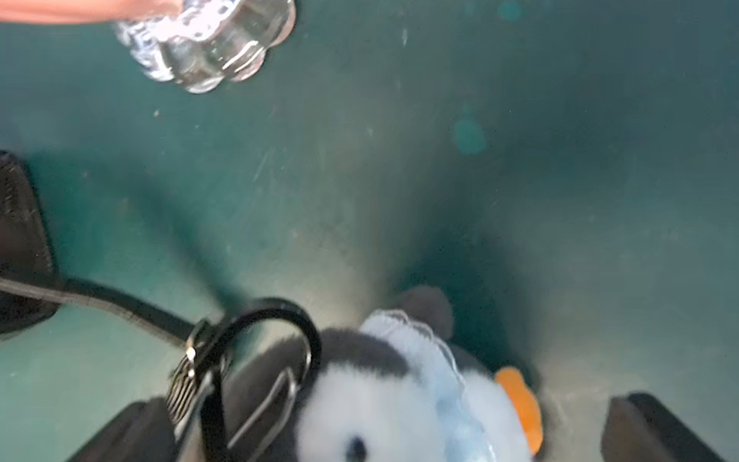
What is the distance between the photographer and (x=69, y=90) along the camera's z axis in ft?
0.786

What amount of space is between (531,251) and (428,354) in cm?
6.7

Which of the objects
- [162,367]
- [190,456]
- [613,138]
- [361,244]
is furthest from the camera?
[162,367]

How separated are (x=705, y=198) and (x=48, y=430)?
288 millimetres

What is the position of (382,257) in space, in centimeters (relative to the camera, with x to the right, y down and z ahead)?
(0.5, 0.8, 20.6)

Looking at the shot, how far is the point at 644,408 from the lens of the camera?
0.305ft

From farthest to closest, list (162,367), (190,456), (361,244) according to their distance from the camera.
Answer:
(162,367)
(361,244)
(190,456)

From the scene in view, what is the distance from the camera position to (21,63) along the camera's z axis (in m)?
0.246

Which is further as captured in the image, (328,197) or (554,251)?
(328,197)

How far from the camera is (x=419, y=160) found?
0.653ft

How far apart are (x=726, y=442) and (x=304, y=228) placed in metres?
0.161

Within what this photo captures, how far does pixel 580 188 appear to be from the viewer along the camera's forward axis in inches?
7.27

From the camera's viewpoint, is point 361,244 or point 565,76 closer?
point 565,76

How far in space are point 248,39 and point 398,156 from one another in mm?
76

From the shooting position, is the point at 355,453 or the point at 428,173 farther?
the point at 428,173

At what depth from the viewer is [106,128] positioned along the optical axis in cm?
23.6

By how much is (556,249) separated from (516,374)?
0.043m

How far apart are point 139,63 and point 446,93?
136 mm

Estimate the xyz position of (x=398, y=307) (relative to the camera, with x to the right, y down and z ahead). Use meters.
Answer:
(0.011, 0.025, 0.203)

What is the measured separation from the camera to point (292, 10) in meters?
0.205

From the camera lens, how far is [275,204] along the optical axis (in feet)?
0.709

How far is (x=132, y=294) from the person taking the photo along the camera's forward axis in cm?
23.7

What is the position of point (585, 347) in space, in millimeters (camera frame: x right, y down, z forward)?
(76, 36, 189)
